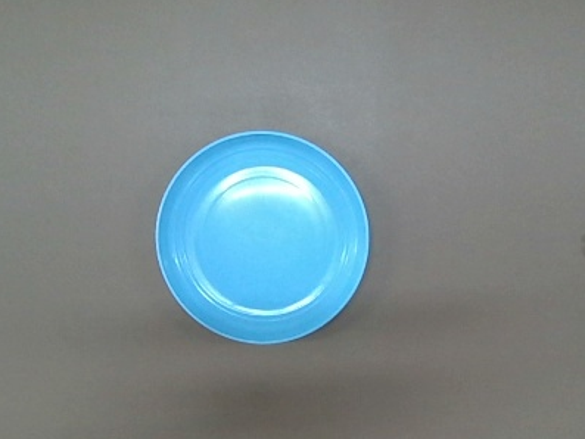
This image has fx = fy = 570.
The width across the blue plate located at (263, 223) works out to 7.7 in.
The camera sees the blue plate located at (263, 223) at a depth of 21.4 in.
